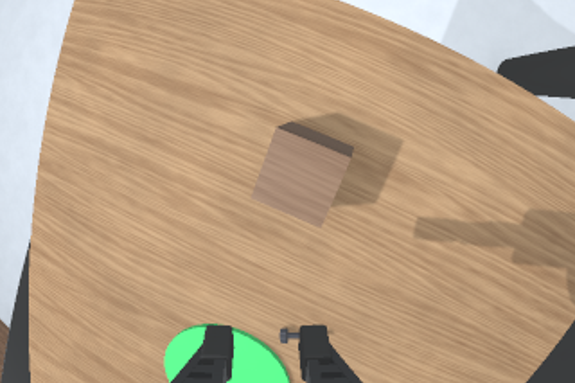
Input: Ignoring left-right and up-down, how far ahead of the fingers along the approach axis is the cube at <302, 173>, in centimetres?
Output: 7
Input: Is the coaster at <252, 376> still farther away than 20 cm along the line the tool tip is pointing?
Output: no
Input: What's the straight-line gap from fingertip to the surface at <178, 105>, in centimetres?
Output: 14
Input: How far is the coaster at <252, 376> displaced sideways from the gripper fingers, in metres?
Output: 0.01 left
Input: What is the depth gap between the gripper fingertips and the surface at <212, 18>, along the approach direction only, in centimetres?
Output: 12
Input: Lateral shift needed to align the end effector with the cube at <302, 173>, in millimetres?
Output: 16 right
